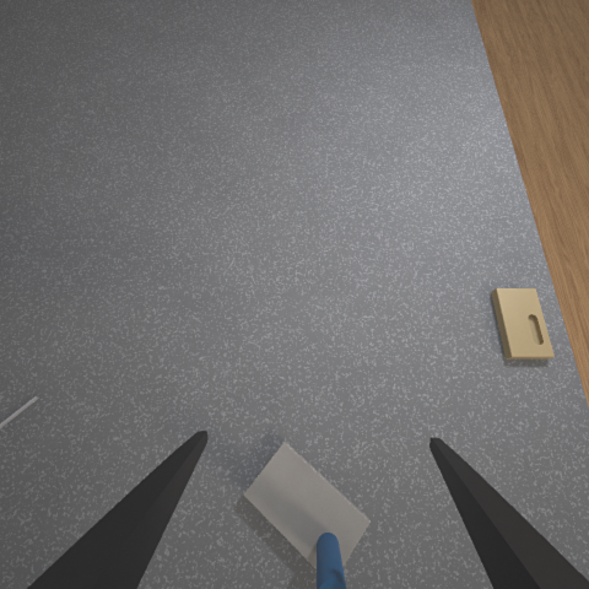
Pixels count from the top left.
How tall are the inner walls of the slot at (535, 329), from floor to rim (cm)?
0.5 cm.
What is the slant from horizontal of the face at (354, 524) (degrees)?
0°.
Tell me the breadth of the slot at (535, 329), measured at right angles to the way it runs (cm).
0.9 cm.
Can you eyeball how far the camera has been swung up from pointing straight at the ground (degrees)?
22°.
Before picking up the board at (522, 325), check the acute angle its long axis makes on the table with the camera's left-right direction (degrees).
88°.
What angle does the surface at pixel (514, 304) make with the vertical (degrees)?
90°.
